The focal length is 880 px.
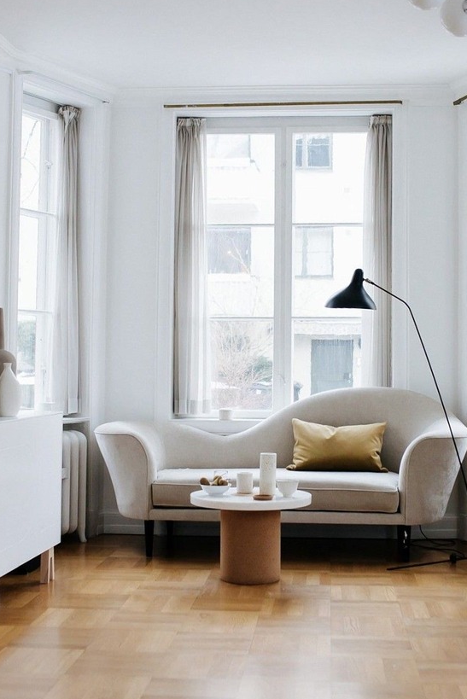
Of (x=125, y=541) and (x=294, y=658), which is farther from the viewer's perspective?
(x=125, y=541)

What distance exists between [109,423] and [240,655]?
2.17m

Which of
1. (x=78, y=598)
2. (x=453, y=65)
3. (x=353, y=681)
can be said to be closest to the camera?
(x=353, y=681)

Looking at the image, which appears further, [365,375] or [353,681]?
[365,375]

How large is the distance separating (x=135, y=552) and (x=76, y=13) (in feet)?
9.80

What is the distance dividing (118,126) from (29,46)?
1.00 meters

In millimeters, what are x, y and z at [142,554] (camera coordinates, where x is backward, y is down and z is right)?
(-5144, 1176, -524)

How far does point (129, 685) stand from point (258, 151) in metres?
3.82

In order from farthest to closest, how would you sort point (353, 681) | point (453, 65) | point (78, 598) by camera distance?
1. point (453, 65)
2. point (78, 598)
3. point (353, 681)

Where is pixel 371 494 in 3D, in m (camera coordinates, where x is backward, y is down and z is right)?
(-4.76, 0.78, 0.74)

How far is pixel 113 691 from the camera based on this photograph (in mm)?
2954

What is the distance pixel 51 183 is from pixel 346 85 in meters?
1.99

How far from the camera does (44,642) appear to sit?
3.51 meters

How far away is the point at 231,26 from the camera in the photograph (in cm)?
454

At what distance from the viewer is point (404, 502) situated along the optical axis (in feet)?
15.5

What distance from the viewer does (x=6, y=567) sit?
3947 mm

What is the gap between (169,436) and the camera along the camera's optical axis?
5498mm

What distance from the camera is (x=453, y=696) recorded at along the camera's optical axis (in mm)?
2913

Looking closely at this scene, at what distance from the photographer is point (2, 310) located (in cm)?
450

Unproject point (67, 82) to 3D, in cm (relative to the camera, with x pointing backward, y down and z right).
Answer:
(-543, -166, -103)

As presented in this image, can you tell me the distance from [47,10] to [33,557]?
2.72 m

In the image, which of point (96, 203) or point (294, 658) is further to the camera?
point (96, 203)

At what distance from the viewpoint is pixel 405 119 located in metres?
5.61
